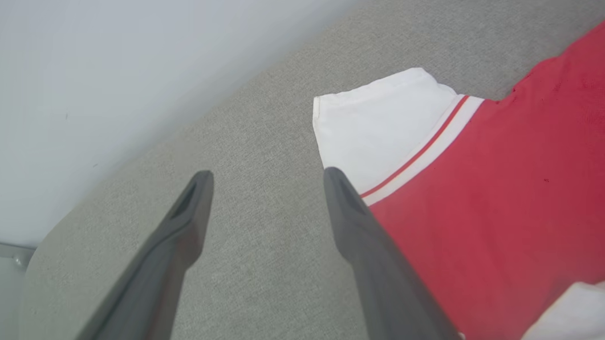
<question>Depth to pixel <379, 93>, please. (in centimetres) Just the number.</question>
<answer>29.1</answer>
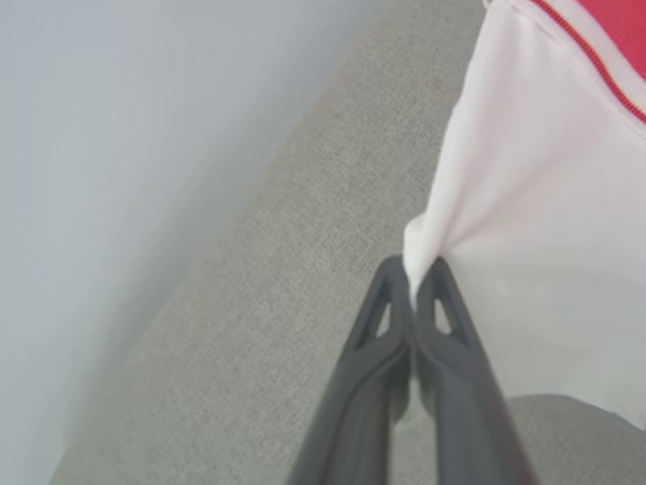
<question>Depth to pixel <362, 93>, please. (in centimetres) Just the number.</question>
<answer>33.5</answer>
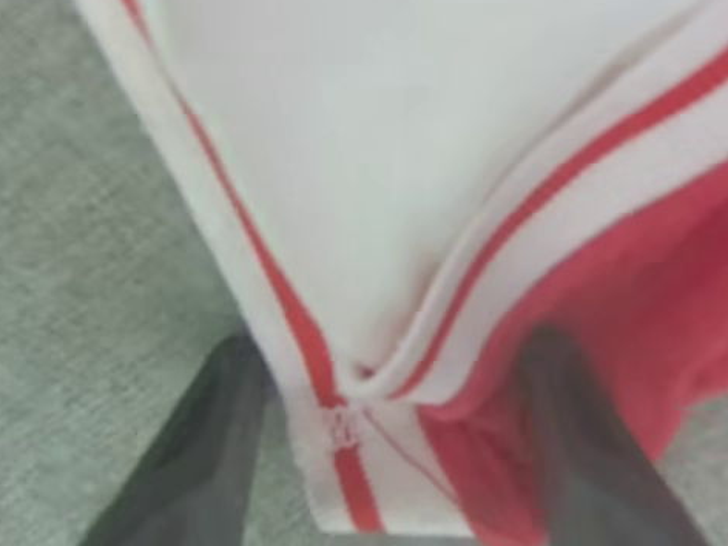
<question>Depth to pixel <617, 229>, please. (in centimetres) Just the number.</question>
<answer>8.7</answer>
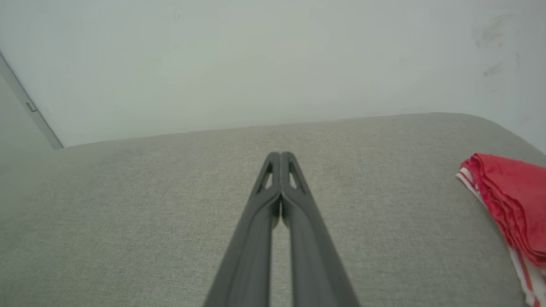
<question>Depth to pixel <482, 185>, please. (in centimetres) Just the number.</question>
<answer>22.9</answer>
